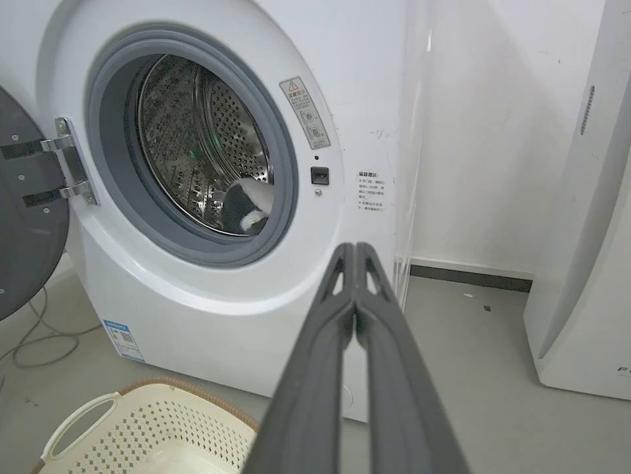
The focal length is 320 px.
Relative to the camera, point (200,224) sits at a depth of 635 mm.
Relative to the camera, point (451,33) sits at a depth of 676 mm.
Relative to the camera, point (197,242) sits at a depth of 583 mm.
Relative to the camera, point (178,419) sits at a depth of 578 mm.
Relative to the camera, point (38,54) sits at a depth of 453 mm.
